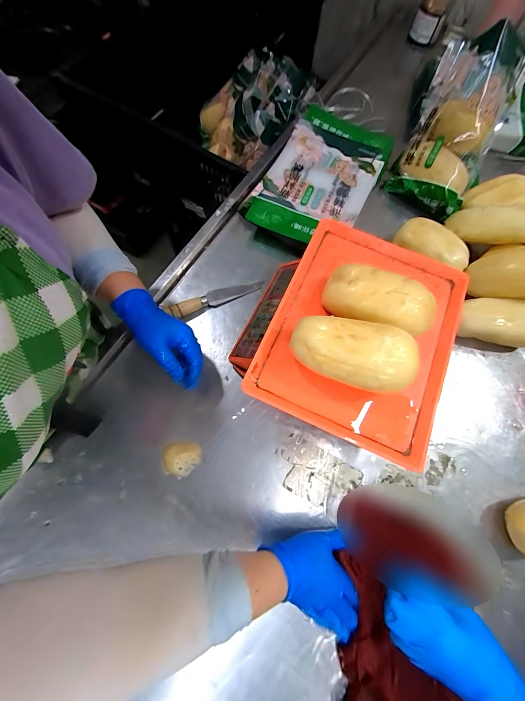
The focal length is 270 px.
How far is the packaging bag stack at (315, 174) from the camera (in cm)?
58.9
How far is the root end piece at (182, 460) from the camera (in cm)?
42.5
